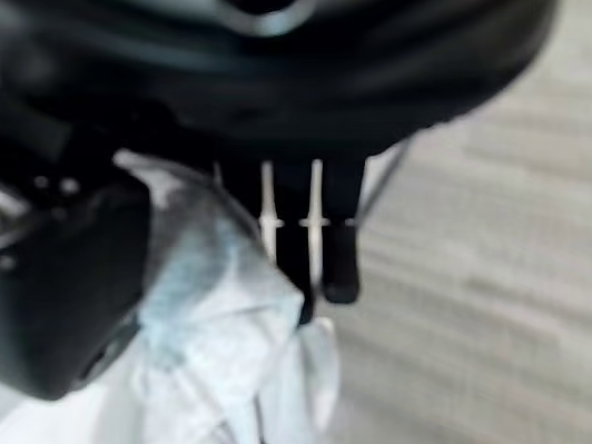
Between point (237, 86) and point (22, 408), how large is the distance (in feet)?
0.516

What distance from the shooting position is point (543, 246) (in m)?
0.591

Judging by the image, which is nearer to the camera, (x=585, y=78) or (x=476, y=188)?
(x=476, y=188)

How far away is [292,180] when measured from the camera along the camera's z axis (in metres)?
0.108

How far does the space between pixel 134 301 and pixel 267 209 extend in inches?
2.24

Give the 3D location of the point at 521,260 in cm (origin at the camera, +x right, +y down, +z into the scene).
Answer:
(38.0, 6.7, 58.2)

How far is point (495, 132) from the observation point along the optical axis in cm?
79.6

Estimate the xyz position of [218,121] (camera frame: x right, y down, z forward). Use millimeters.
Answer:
(-14, -18, 62)

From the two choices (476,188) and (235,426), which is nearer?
(235,426)

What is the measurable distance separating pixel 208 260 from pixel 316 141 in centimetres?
4.8

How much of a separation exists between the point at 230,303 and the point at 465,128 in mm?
873

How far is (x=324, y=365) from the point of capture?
139mm

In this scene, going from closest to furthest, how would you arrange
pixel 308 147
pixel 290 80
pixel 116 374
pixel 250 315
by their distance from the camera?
pixel 290 80, pixel 308 147, pixel 250 315, pixel 116 374

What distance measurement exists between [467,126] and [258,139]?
88.3 cm

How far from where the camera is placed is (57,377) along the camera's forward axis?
0.231 ft

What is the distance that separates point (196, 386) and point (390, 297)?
51.7 cm

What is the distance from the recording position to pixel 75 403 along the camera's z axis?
130 millimetres

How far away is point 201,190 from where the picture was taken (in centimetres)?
10.1

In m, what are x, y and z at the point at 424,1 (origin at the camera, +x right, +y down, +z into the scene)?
(0.017, -0.029, 0.046)

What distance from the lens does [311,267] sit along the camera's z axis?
0.124m

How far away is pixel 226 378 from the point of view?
102 mm

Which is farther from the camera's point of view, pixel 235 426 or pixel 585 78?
pixel 585 78

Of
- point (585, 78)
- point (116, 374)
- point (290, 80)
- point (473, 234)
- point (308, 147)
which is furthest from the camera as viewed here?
point (585, 78)
